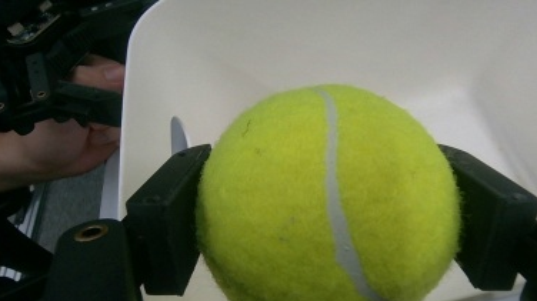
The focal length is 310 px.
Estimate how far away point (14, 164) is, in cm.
25.8
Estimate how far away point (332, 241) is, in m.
0.07
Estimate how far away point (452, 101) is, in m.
0.28
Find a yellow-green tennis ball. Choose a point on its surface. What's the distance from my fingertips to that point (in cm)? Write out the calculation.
Where the fingertips would meet: at (319, 194), depth ≈ 11.2 cm
Yellow-green tennis ball: at (327, 214), depth ≈ 6.5 cm
Forward = object depth - fingertip depth = 6.5 - 11.2 = -4.7 cm
Right of the fingertips ≈ -0.2 cm
Down from the fingertips ≈ 0.1 cm
Distance = sqrt(forward^2 + right^2 + down^2) = sqrt((-4.7)^2 + (-0.2)^2 + 0.1^2) = 4.7 cm
